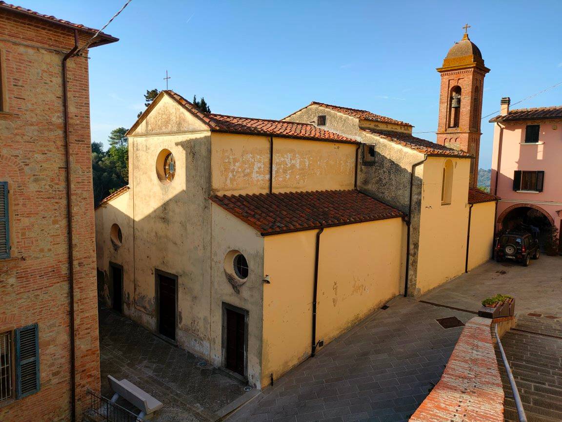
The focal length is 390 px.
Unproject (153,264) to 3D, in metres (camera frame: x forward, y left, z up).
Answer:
(12.27, 3.98, -1.67)

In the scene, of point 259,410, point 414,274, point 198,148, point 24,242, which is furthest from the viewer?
point 414,274

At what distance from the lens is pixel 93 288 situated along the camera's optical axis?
328 inches

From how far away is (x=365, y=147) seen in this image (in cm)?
1539

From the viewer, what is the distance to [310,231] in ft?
33.7

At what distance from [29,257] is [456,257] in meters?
16.1

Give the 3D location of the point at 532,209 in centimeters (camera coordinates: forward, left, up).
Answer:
(2441, -1563, 8)

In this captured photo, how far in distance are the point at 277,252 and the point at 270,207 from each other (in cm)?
175

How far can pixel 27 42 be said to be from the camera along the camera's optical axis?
7109 millimetres

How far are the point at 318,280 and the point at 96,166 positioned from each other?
1568 inches

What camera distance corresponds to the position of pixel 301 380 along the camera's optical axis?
9.62 metres

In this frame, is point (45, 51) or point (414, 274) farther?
point (414, 274)

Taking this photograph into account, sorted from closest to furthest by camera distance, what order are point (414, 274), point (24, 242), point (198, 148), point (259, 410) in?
1. point (24, 242)
2. point (259, 410)
3. point (198, 148)
4. point (414, 274)

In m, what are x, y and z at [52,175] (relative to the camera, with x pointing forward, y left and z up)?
(7.60, 4.41, 0.68)

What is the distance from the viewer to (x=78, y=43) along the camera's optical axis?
7.66m

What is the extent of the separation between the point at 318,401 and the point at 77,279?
19.1 ft

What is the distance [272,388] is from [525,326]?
8.09m

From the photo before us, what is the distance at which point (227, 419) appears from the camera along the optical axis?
8.40 m

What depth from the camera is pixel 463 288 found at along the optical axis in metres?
16.1

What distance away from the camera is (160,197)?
1198cm

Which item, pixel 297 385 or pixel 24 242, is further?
pixel 297 385

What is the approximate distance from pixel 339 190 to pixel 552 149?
47.2ft

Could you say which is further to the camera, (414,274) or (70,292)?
(414,274)
